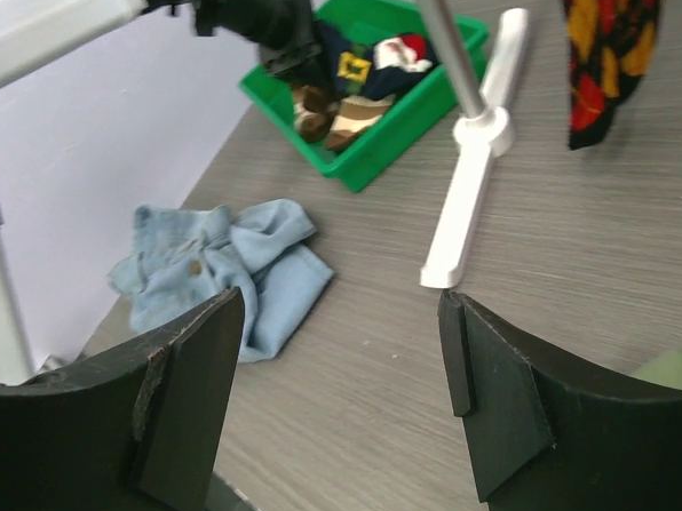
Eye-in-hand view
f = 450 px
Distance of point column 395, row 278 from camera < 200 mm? nope
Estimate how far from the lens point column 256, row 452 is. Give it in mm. About 432 mm from the camera.
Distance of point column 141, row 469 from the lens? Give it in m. That's 0.080 m.
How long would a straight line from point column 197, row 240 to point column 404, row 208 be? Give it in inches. Estimated: 10.5 in.
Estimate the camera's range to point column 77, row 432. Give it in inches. That's 2.4 in.
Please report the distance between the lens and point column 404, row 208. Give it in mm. Roughly 493 mm.
